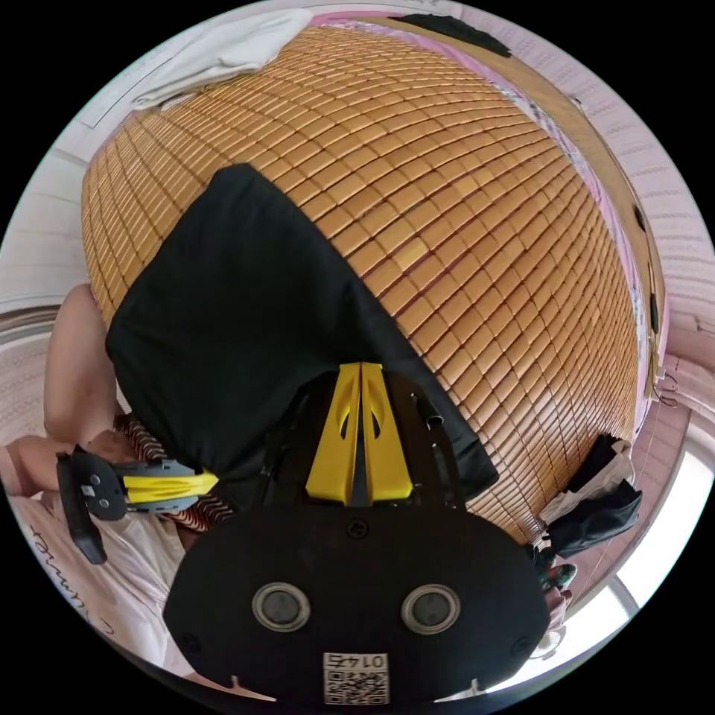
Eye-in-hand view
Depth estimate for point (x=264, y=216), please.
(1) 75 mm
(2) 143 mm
2
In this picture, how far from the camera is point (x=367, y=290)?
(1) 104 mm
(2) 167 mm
2
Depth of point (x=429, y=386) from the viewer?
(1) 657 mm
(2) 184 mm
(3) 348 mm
2
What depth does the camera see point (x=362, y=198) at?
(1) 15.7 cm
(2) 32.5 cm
1
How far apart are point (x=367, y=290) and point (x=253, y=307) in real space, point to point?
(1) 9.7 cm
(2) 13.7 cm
1
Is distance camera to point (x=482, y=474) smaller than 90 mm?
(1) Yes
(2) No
2
